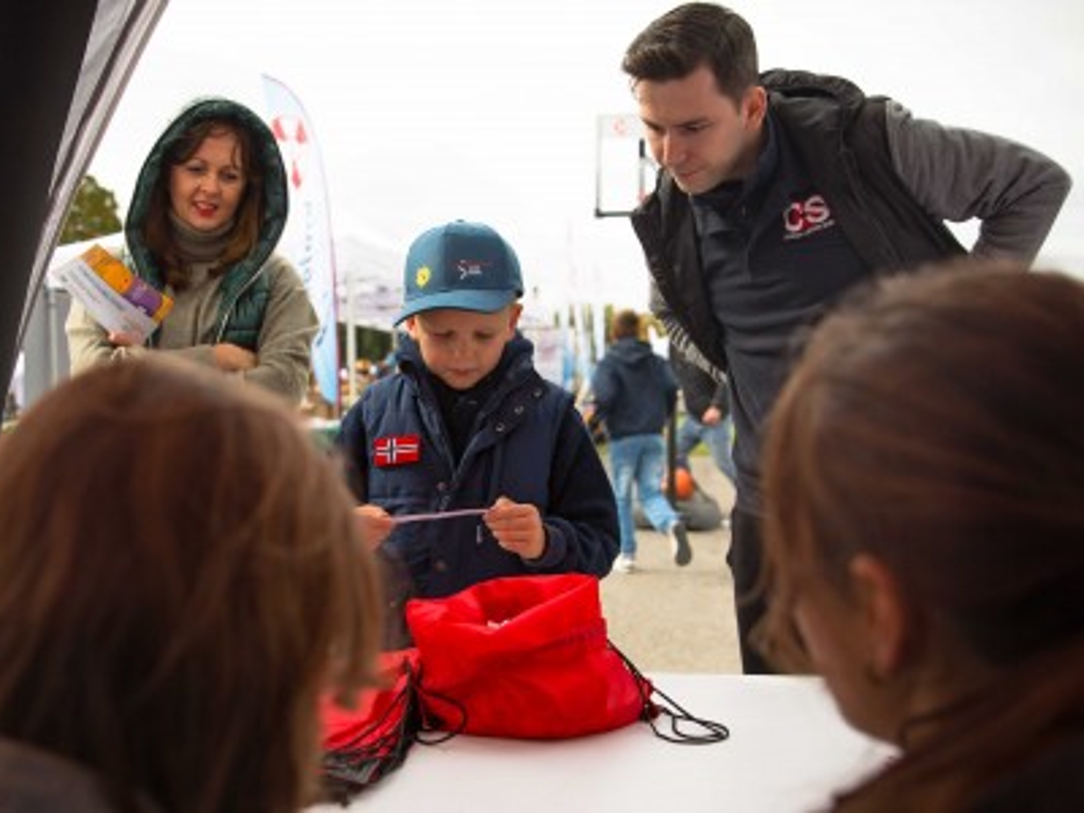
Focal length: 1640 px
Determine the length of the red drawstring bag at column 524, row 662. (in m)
about 0.39 m
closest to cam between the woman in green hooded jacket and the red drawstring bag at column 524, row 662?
the red drawstring bag
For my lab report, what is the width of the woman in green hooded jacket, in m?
about 0.44 m
